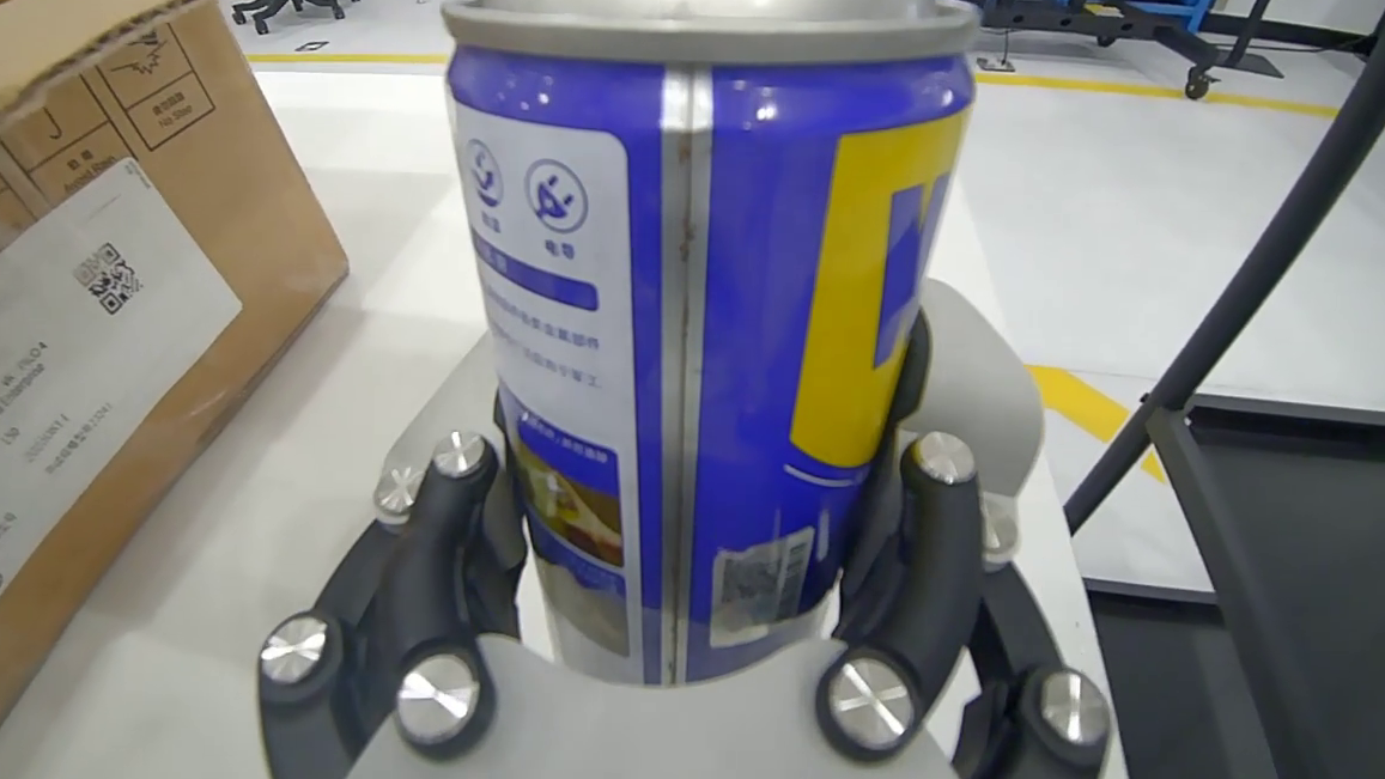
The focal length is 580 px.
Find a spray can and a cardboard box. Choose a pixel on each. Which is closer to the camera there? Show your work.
Spray can: pixel (711, 111), depth ≈ 5.4 cm
Cardboard box: pixel (131, 235), depth ≈ 19.4 cm
Comparison: 5.4 < 19.4
Closer: spray can
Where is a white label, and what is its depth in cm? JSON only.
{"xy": [56, 348], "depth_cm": 17.5}
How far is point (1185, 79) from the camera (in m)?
1.945
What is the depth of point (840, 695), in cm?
5.3
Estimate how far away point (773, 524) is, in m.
0.081
